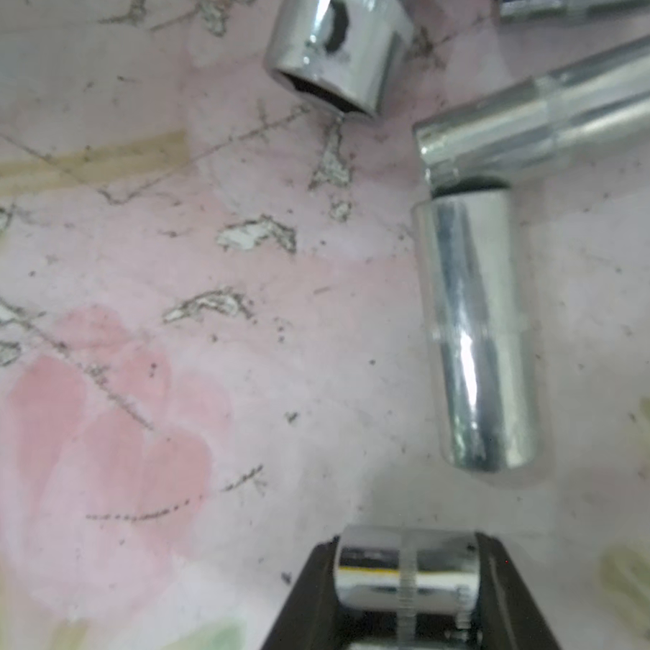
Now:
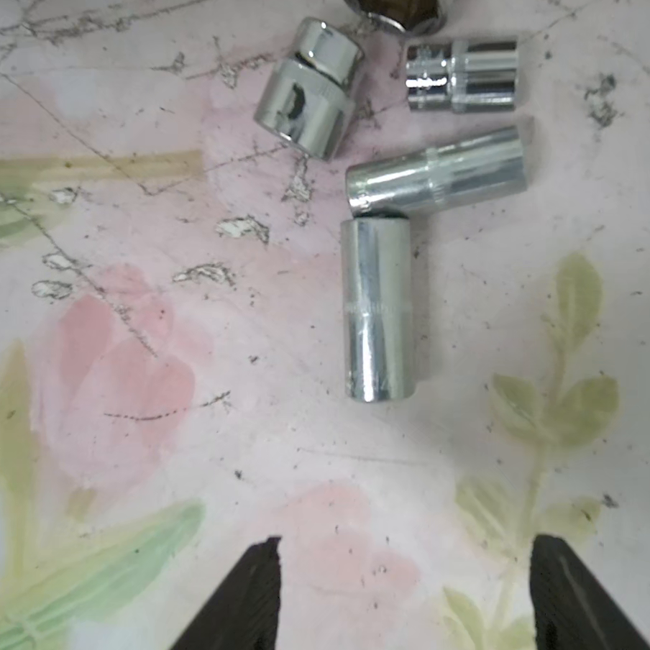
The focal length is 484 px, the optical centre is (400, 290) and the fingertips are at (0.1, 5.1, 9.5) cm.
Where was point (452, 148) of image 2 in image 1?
[579, 73]
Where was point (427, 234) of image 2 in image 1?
[527, 210]
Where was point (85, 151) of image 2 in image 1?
[15, 152]
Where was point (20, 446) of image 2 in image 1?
out of view
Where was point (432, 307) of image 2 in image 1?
[544, 314]
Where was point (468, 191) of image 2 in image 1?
[610, 135]
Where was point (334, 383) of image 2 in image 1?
[414, 437]
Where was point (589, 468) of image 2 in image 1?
out of view
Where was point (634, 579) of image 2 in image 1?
out of view
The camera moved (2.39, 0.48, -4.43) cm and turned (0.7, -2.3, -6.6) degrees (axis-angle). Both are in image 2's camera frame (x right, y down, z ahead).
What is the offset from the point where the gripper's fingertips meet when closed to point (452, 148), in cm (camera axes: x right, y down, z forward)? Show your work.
Match in image 1: (579, 73)
Lens distortion: small
Corrected for the turn = (579, 73) rotated by (-0.7, 2.3, 6.6) degrees = (624, 100)
Shift in x = 624 - 452 = 172 px
Pixels from centre = 624 - 400 = 224 px
Depth = (focal length * move right - pixels from centre * move ahead) / shift = (484 * 2.39 - 224 * (-4.43)) / 172 = (1156.76 - (-992.32)) / 172 = 2149.08 / 172 = 12.5 cm
Right of the camera ~ 1.3 cm
Down from the camera ~ -3.4 cm
Offset = (right, down, depth) - fingertips = (1.3, -3.4, 12.5) - (0.1, 5.1, 9.5) = (1.2, -8.5, 3.0) cm
Would the fingertips close on that exact spot? no
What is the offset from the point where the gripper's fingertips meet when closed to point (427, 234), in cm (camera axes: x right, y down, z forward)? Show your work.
Match in image 1: (527, 210)
Lens distortion: small
Corrected for the turn = (527, 210) rotated by (-0.7, 2.3, 6.6) degrees = (556, 232)
Shift in x = 556 - 427 = 129 px
Pixels from centre = 556 - 400 = 156 px
Depth = (focal length * move right - pixels from centre * move ahead) / shift = (484 * 2.39 - 156 * (-4.43)) / 129 = (1156.76 - (-691.08)) / 129 = 1847.84 / 129 = 14.3 cm
Right of the camera = (x - centre x) * depth / focal length = (427 - 400) * 14.3 / 484 = 0.8 cm
Down from the camera = (y - centre y) * depth / focal length = (234 - 290) * 14.3 / 484 = -1.7 cm
Offset = (right, down, depth) - fingertips = (0.8, -1.7, 14.3) - (0.1, 5.1, 9.5) = (0.7, -6.8, 4.8) cm
Would the fingertips close on that exact spot? no
